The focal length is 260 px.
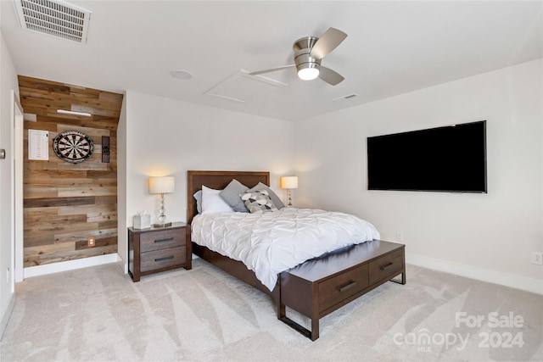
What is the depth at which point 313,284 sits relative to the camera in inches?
79.1

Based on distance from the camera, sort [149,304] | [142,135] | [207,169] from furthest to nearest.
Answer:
[207,169] > [142,135] > [149,304]

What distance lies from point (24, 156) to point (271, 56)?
3.46 metres

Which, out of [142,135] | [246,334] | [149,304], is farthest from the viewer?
[142,135]

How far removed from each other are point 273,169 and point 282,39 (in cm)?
318

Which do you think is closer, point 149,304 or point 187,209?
point 149,304

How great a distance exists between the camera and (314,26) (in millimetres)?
2139

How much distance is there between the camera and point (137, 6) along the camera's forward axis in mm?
1905

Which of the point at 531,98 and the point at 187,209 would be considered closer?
the point at 531,98

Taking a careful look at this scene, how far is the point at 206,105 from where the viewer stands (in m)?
4.35

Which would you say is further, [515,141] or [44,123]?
[44,123]

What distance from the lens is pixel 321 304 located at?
206 cm

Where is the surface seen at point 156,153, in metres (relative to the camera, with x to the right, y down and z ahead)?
(-1.69, -0.40, 3.85)

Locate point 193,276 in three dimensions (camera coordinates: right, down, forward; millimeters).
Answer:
(-988, 1220, 3336)

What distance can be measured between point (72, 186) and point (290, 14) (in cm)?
376

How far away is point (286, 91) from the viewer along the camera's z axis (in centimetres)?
374

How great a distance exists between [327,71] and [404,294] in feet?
7.85

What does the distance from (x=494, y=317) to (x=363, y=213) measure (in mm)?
2191

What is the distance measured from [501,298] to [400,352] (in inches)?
63.5

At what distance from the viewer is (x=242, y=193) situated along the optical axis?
4.20 metres

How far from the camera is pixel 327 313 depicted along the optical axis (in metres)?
2.10

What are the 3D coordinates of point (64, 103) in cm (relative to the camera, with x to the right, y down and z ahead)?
(-279, -104, 355)

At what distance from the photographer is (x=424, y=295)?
2719 mm
